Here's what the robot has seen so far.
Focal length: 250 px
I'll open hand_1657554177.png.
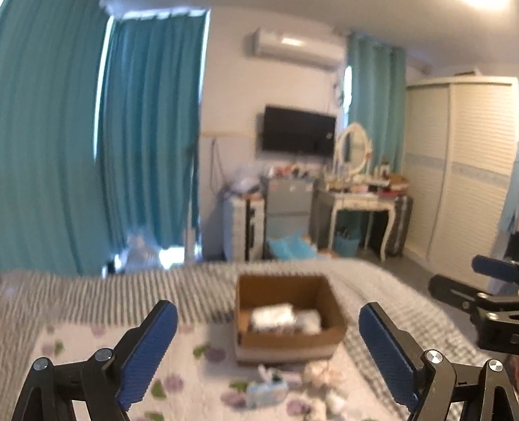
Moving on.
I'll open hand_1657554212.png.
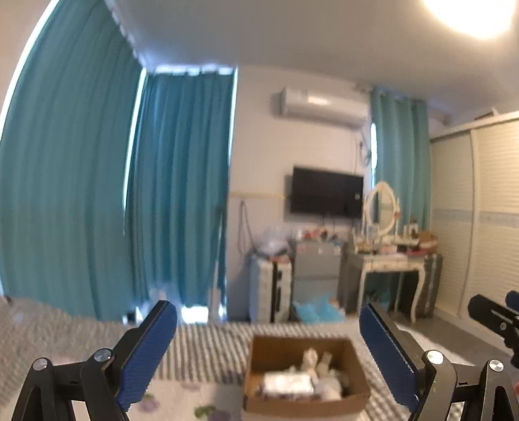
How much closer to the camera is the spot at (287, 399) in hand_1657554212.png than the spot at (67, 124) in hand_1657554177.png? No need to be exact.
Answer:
0.9m
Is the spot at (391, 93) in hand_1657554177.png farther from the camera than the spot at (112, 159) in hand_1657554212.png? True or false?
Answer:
true
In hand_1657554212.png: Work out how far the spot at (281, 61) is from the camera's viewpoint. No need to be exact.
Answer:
2.1m
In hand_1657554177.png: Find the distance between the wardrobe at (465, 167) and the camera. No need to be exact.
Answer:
1.7m
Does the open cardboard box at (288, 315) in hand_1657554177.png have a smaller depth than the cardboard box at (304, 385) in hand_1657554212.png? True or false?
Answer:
false
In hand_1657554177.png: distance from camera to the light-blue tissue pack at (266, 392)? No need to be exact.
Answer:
0.3m
